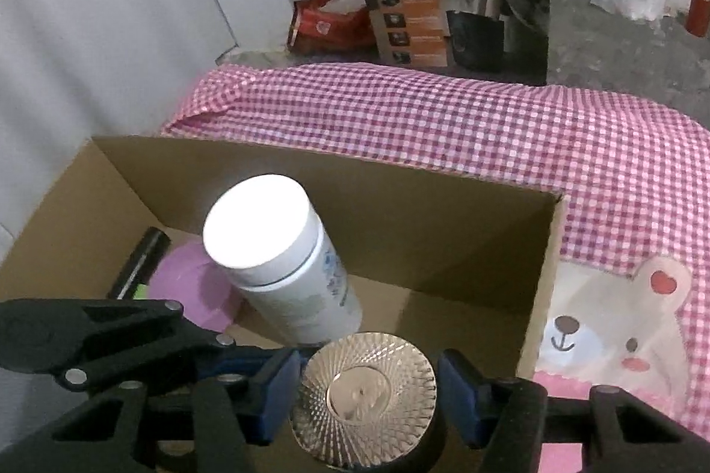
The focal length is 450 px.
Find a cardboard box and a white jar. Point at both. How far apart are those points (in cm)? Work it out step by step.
Cardboard box: at (451, 261), depth ~ 24.7 cm
White jar: at (264, 234), depth ~ 19.8 cm
Difference across the image ~ 9.3 cm
Depth difference = 24.7 - 19.8 = 4.9 cm
Distance = sqrt(difference across the image**2 + depth difference**2) = sqrt(9.3**2 + 4.9**2) = 10.5 cm
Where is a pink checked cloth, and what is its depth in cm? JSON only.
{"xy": [648, 182], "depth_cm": 29.4}
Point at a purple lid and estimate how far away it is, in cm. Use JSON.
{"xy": [187, 277], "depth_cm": 31.8}
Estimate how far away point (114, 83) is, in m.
1.055
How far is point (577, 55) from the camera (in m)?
1.157
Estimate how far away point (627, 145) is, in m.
0.316
